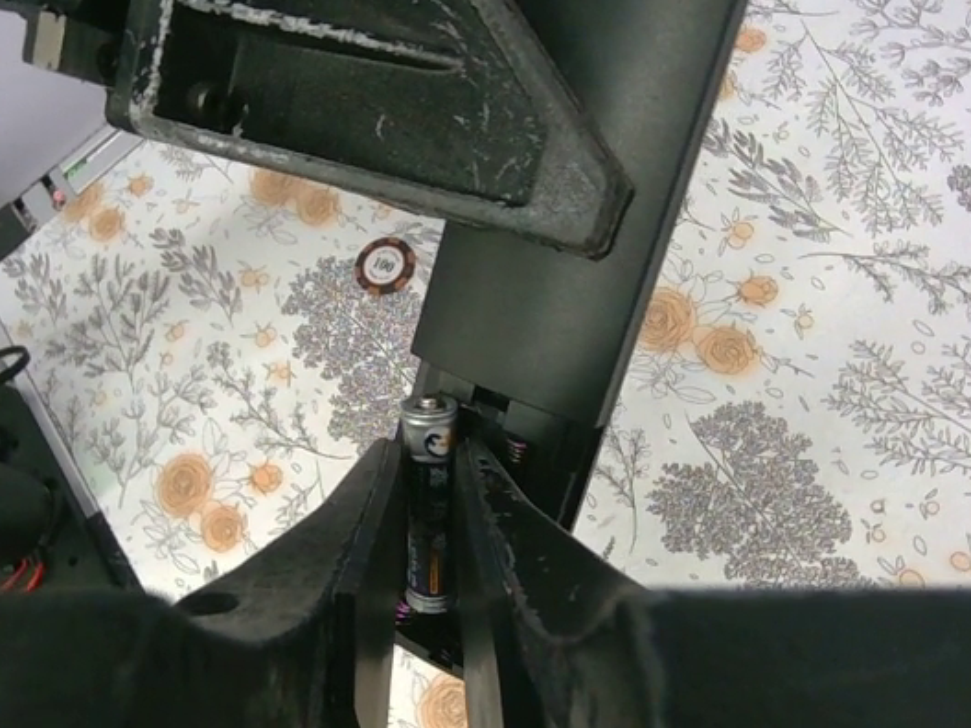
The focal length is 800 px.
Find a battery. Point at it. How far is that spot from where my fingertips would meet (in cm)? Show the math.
Where the fingertips would meet: at (427, 456), depth ≈ 14.9 cm
Battery: at (433, 409), depth ≈ 13.8 cm
Ahead = object depth − fingertip depth = 13.8 − 14.9 = -1.1 cm
Right of the fingertips ≈ 0.1 cm
Down from the fingertips ≈ -1.0 cm
Distance = √(ahead² + right² + down²) = √((-1.1)² + 0.1² + (-1.0)²) = 1.5 cm
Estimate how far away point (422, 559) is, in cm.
13.9
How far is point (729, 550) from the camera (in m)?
0.397
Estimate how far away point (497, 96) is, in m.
0.124
